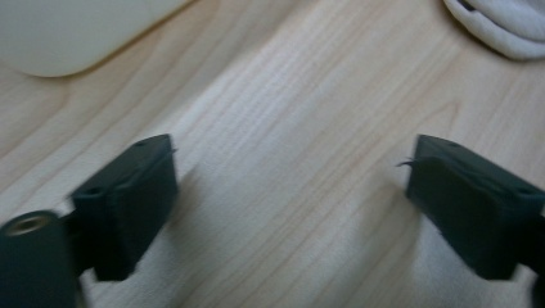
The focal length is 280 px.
1. Which of these is closer to the viewer: the surface at (323, 32) or the surface at (125, 203)? Use a full sentence.
In the depth comparison of the surface at (323, 32) and the surface at (125, 203), the closer one is the surface at (125, 203).
2. Give me the range from the camera to the surface at (310, 188). Use a full sentence.
The surface at (310, 188) is at a depth of 100 mm.
3. Is the surface at (441, 244) out past 150 mm from the camera?
no
4. Could you estimate how far the surface at (278, 166) is from the camera? Use a full sentence.
From where the picture was taken, the surface at (278, 166) is about 103 mm away.
5. How far does the camera sit from the surface at (90, 28)? Use a full sentence.
The camera depth at the surface at (90, 28) is 108 mm.
6. Looking at this photo, what's the depth of the surface at (338, 257)? Use a full sentence.
The distance from the camera to the surface at (338, 257) is 91 mm.
